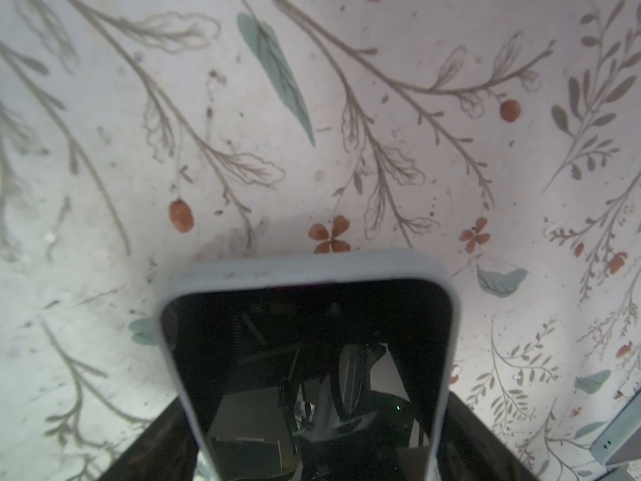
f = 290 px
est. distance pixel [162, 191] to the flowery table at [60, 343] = 1.9 in
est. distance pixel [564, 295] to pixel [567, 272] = 0.5 in
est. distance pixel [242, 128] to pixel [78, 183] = 1.5 in
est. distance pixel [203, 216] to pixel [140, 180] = 0.6 in
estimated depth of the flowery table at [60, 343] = 3.0 in
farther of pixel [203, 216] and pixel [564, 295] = pixel [564, 295]
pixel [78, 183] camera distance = 2.5 in
